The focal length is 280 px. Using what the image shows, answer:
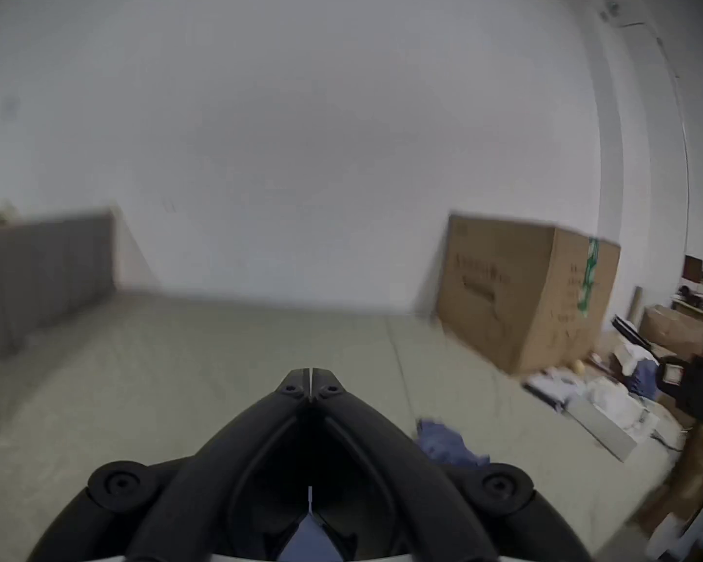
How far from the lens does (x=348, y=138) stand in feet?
3.477

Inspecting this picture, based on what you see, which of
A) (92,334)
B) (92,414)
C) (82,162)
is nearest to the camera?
(92,414)

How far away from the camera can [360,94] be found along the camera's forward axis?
3.351 ft

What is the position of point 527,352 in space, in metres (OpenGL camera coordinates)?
(0.560, -0.234, -0.762)

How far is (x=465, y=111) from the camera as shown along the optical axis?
1144 mm

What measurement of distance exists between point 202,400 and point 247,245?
2.326ft

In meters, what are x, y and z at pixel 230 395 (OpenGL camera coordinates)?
(-0.265, -0.267, -0.557)

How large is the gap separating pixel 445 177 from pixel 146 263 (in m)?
1.425

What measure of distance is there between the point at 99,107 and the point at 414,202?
157.6 cm

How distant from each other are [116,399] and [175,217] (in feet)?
2.653

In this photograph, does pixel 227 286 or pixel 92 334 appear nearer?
pixel 92 334

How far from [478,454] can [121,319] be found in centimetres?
112.0

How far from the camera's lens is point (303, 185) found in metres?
1.069

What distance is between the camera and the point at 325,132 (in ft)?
3.387

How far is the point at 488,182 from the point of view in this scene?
126.2 cm

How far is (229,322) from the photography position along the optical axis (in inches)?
36.28

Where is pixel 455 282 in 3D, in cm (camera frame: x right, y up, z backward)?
(46.2, -1.5, -119.1)

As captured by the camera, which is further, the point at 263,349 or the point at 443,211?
the point at 443,211

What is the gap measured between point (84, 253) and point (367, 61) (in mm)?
1439

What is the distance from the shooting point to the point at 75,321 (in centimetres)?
61.4

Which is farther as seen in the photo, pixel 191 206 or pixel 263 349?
pixel 191 206

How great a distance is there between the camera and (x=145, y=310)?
0.850 metres

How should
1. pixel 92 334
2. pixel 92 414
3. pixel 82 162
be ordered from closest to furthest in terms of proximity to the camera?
1. pixel 92 414
2. pixel 92 334
3. pixel 82 162
